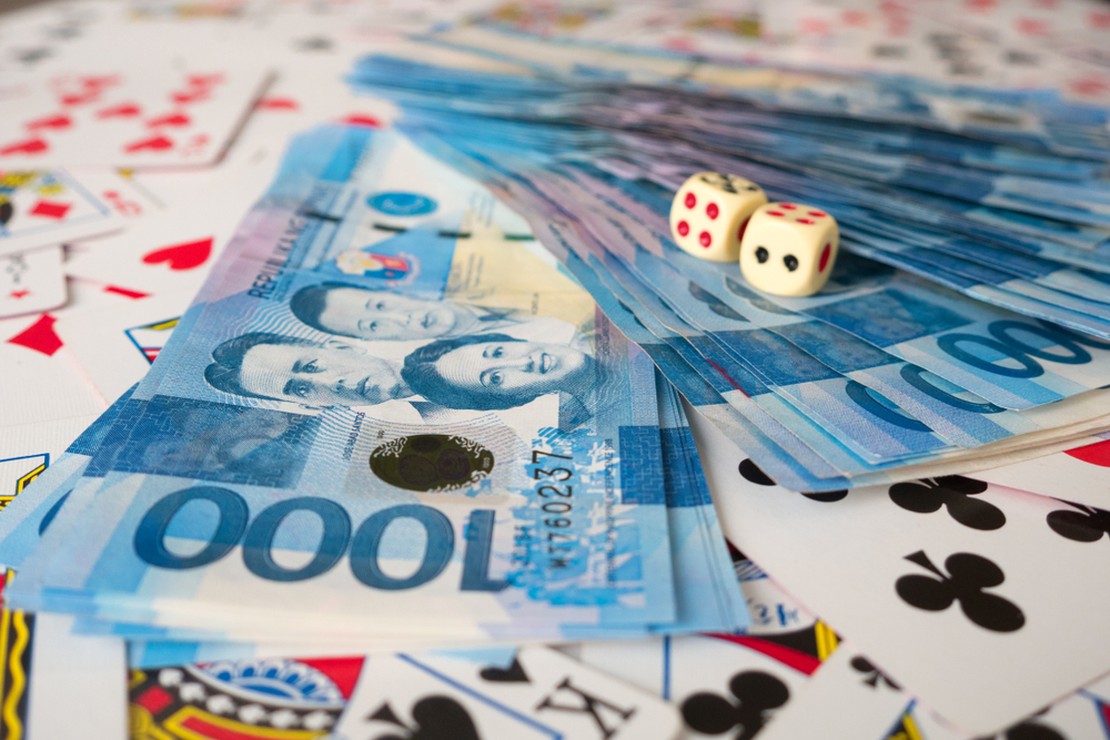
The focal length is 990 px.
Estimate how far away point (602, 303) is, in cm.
15.1
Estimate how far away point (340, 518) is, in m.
0.115
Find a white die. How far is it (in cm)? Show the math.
Location: (714, 214)
Edges: (683, 249), (744, 179)
Size in the image = √((744 - 683)² + (249 - 179)²) = 93 px
Physical size ≈ 1.5 cm
Distance from the camera = focal length · physical size / size in the image = 990 · 1.5 / 93 = 16.0 cm
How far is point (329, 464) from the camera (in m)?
0.122
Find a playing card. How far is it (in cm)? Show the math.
Location: (174, 239)
Edges: (68, 274), (270, 176)
Size in the image = √((270 - 68)² + (274 - 176)²) = 225 px
Physical size ≈ 3.9 cm
Distance from the camera = focal length · physical size / size in the image = 990 · 3.9 / 225 = 17.2 cm
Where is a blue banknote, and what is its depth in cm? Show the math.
Location: (375, 433)
Edges: (64, 505), (653, 388)
Size in the image = √((653 - 64)² + (505 - 388)²) = 601 px
Physical size ≈ 7.6 cm
Distance from the camera = focal length · physical size / size in the image = 990 · 7.6 / 601 = 12.5 cm
